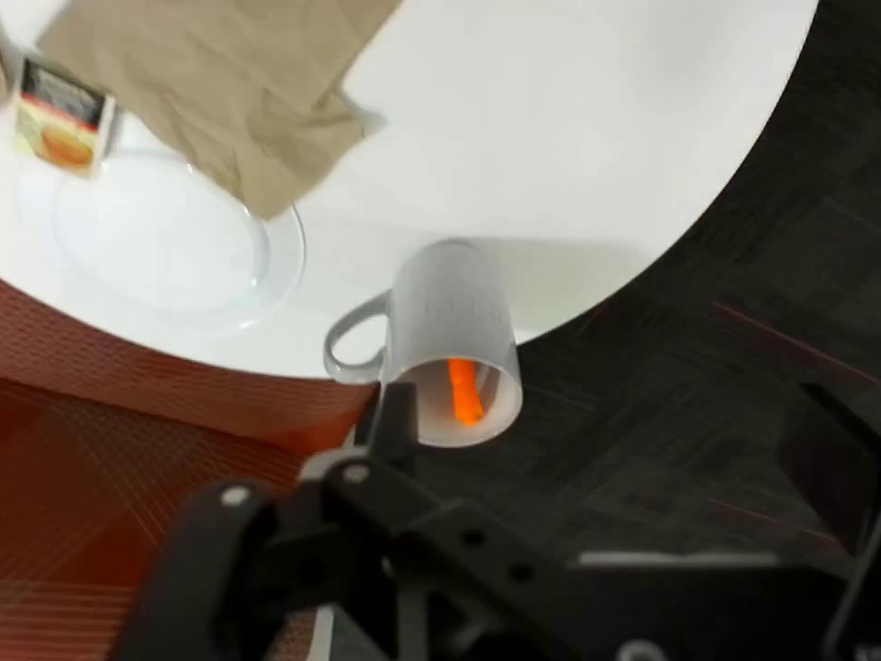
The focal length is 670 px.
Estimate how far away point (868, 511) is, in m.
0.126
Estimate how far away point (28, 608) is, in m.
0.800
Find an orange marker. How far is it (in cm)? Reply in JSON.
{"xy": [465, 393], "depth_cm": 45.4}
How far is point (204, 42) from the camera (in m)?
0.375
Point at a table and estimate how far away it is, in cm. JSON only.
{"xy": [539, 118], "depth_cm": 42.1}
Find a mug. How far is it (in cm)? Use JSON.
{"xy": [444, 307], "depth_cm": 42.6}
